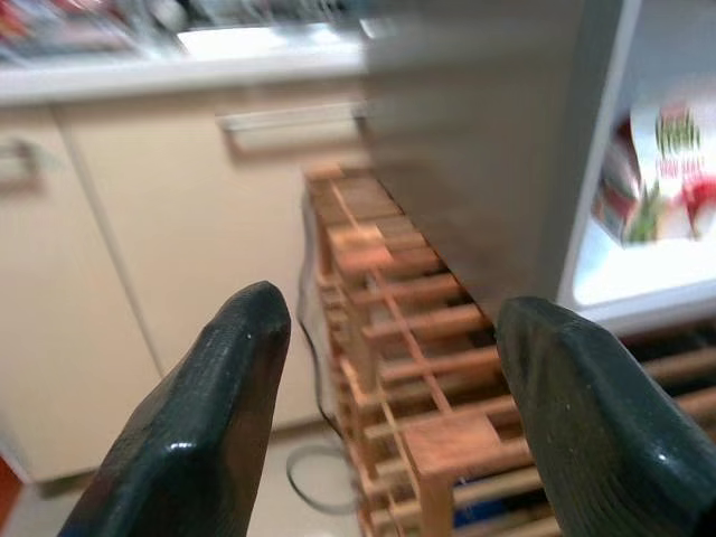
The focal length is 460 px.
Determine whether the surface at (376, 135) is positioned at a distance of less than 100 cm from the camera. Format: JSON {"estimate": true}
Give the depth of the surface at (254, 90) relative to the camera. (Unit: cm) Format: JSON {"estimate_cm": 61.2}
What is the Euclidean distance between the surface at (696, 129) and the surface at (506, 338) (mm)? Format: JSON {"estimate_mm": 321}
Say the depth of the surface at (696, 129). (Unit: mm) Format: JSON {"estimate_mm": 318}
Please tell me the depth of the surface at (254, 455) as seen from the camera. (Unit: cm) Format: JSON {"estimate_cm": 7.3}
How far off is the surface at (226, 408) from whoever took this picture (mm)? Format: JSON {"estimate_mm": 61}
